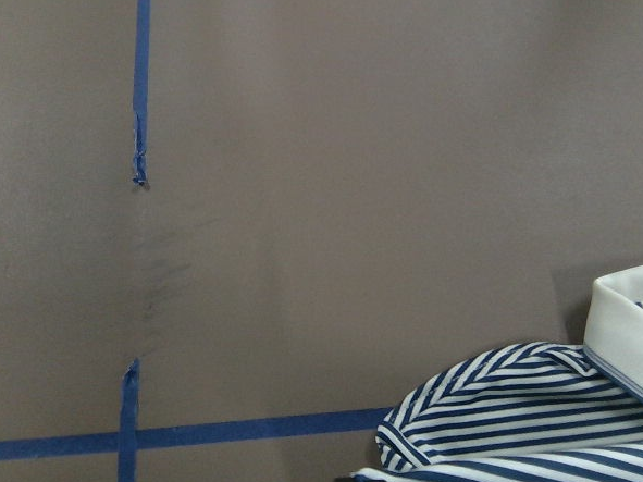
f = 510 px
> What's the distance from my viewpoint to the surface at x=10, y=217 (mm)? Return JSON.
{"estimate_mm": 326}
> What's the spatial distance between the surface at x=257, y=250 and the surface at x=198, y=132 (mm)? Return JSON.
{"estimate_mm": 93}
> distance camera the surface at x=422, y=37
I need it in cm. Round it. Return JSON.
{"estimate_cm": 34}
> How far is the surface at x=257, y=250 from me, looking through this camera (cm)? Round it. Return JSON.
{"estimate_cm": 30}
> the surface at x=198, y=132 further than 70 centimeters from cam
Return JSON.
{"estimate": false}
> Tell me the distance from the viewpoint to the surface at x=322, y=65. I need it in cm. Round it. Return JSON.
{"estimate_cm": 34}
